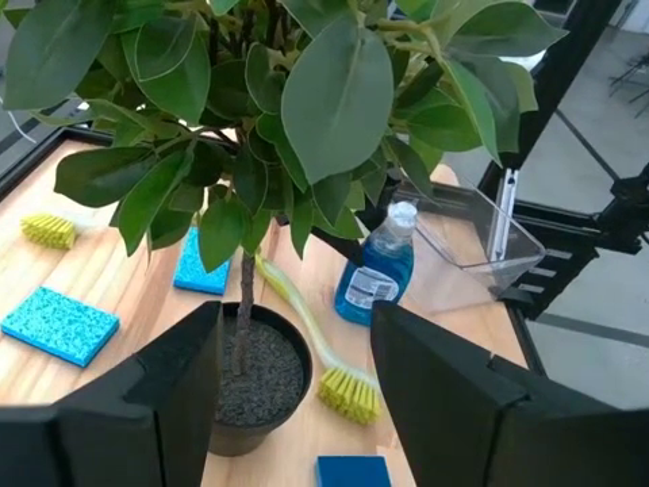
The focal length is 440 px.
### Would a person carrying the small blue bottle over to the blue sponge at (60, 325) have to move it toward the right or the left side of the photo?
Left.

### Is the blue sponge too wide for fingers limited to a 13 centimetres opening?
No.

